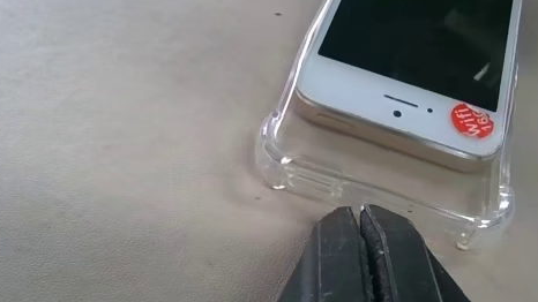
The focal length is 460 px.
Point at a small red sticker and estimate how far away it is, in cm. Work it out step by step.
Position in the image: (472, 122)
Endpoints: (452, 113), (491, 132)
Apparent span = sqrt((491 - 452)**2 + (132 - 113)**2) = 43 px
Actual span ~ 1.1 cm
Distance = focal length * actual span / apparent span = 460 * 1.1 / 43 = 11.8 cm
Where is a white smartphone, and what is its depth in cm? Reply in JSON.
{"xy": [409, 62], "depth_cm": 12.2}
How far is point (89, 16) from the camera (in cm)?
13.3
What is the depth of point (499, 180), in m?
0.12
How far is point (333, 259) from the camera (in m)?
0.08
